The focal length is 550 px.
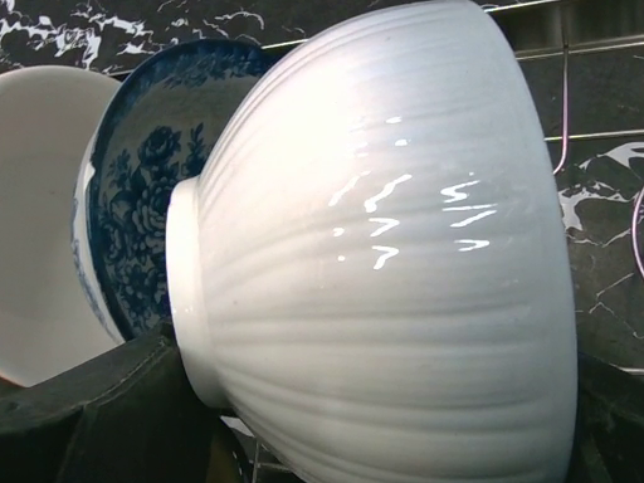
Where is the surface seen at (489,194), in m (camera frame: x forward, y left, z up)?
(0.071, -0.023, 0.006)

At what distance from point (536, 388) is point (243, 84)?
0.152m

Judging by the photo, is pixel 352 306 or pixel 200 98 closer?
pixel 352 306

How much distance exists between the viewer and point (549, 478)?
3.13 inches

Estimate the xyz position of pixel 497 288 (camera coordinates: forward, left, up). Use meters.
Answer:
(0.070, -0.023, -0.006)

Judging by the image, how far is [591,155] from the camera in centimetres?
23.1

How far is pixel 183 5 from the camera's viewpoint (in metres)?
0.371

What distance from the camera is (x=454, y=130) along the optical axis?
2.93 inches

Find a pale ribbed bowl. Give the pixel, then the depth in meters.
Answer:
(386, 274), 0.074 meters

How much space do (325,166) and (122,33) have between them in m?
0.363

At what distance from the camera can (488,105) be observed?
75 mm

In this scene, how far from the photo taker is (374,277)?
0.246ft

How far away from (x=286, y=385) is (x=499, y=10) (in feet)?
0.788

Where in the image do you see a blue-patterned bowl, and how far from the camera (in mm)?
(140, 180), 192 mm

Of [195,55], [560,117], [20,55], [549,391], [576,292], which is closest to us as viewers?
[549,391]

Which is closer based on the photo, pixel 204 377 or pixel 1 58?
pixel 204 377

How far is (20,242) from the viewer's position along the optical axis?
0.656 ft

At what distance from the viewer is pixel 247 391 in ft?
0.302

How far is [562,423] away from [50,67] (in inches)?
7.91
